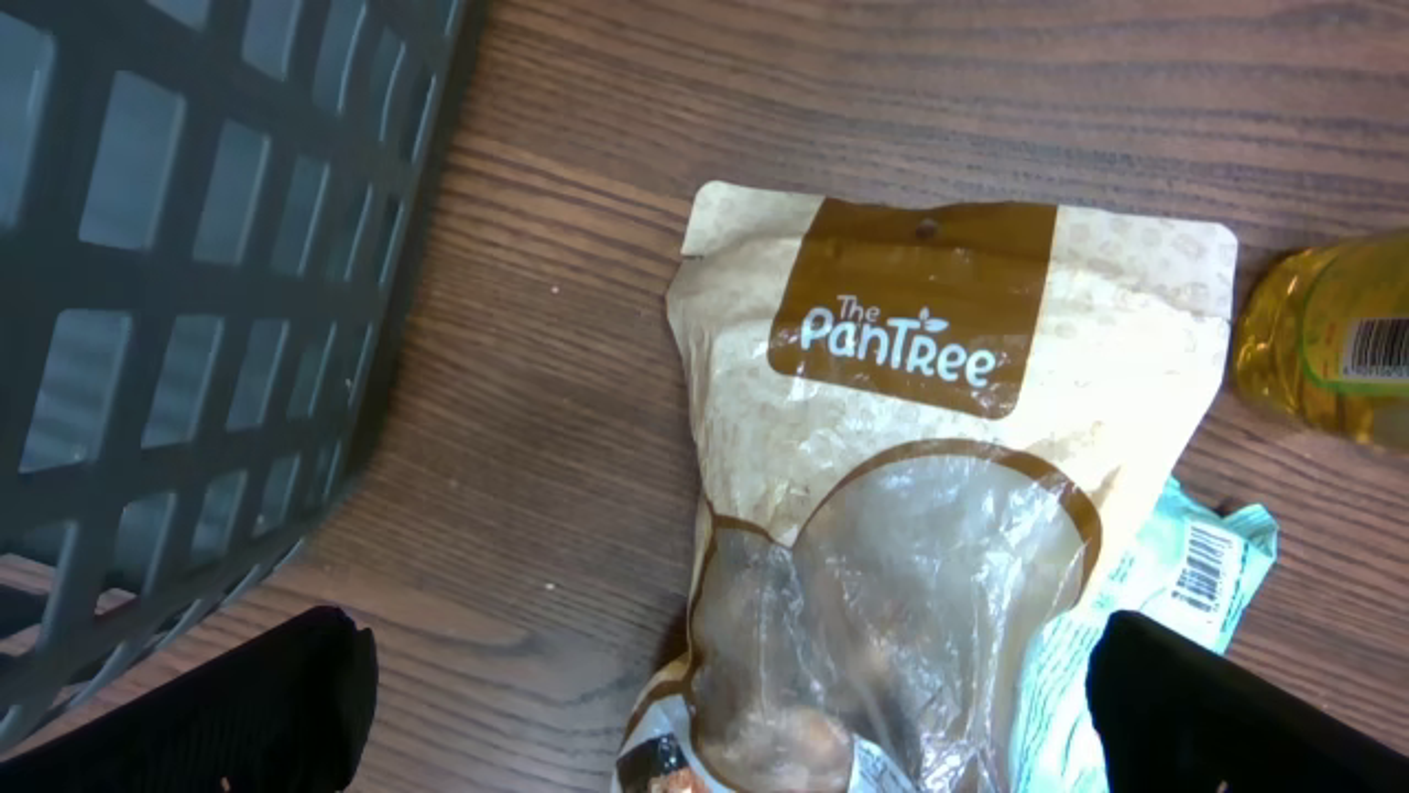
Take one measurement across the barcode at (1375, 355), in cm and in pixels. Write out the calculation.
True span ≈ 1.5 cm
Edge pixels: (1375, 320), (1375, 377)
Apparent span = 377 - 320 = 57 px
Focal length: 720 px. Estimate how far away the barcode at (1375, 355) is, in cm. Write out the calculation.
Distance = focal length * true span / apparent span = 720 * 1.5 / 57 = 18.9 cm
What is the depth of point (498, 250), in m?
0.251
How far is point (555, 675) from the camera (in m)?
0.259
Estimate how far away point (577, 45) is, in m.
0.245
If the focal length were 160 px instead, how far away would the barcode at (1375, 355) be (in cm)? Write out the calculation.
Distance = focal length * true span / apparent span = 160 * 1.5 / 57 = 4.2 cm
